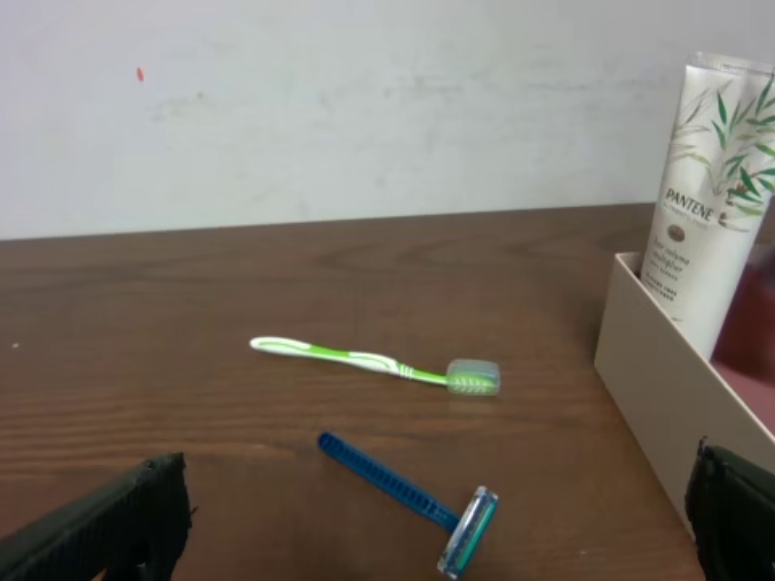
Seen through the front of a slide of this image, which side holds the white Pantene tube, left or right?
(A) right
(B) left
(A) right
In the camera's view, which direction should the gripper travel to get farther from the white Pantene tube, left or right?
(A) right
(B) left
(B) left
